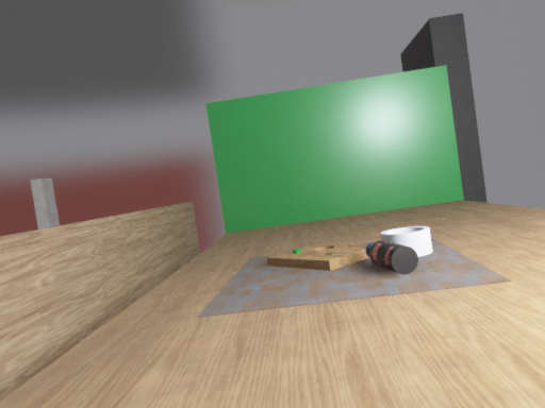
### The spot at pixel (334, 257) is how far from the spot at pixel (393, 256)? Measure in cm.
16.6

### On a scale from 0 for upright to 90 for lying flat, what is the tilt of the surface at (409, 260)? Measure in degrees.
0

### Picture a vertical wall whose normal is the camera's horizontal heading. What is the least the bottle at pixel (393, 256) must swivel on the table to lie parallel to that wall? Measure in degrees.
81

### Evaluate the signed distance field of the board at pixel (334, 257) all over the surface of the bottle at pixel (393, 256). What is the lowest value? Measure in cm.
3.3

